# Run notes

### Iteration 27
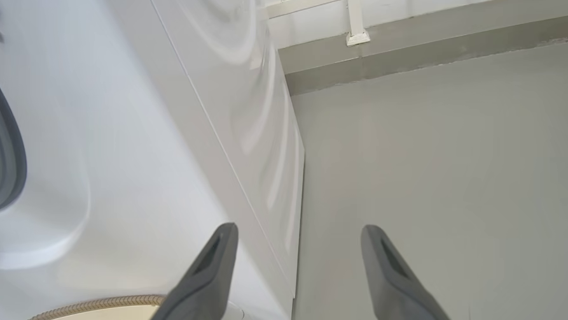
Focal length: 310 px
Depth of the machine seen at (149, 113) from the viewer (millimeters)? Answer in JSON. {"result_mm": 206}
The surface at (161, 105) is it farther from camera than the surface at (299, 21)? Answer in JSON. {"result": false}
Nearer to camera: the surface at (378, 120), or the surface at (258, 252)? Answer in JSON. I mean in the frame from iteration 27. {"result": "surface at (258, 252)"}

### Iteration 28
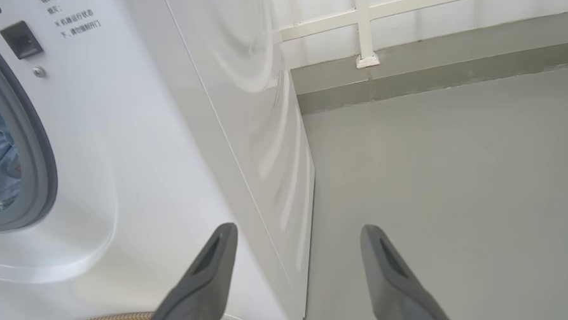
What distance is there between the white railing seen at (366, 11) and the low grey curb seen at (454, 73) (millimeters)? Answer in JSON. {"result_mm": 299}
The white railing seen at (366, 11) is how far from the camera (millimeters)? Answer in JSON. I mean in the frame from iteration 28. {"result_mm": 856}
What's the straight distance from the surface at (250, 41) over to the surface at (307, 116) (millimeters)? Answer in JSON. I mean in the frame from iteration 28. {"result_mm": 597}
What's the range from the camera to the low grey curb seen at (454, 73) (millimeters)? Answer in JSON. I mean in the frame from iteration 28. {"result_mm": 856}
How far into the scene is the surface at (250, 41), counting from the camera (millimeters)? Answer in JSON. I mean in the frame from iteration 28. {"result_mm": 381}
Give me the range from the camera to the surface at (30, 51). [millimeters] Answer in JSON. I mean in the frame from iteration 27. {"result_mm": 202}
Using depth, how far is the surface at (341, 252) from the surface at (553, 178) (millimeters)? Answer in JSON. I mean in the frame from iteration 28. {"result_mm": 395}
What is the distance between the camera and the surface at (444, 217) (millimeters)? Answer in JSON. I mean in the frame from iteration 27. {"result_mm": 477}
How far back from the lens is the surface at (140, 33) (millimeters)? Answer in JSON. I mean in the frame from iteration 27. {"result_mm": 195}
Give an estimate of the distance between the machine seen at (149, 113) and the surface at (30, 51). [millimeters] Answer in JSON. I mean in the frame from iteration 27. {"result_mm": 86}
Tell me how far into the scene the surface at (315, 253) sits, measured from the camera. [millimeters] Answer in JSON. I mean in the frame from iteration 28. {"result_mm": 538}
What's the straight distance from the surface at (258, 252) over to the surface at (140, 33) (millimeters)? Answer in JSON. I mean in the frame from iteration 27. {"result_mm": 228}
